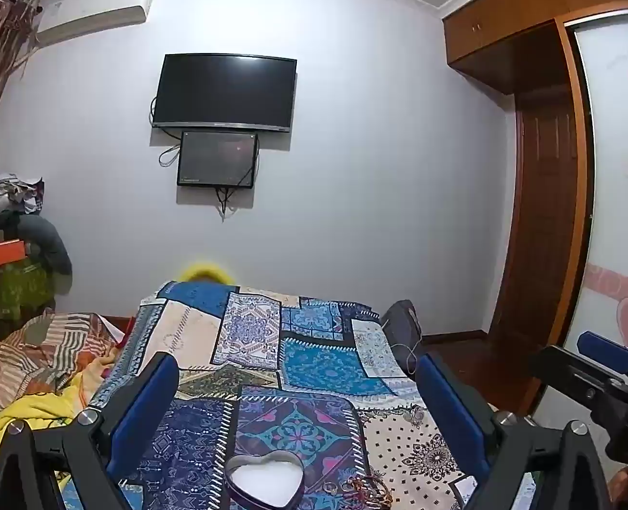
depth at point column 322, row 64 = 4.9 ft
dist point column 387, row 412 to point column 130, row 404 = 1.6 ft
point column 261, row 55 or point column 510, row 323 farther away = Point column 510, row 323
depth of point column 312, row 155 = 5.2 ft
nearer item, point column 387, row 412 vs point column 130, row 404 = Point column 130, row 404
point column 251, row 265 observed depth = 5.3 ft
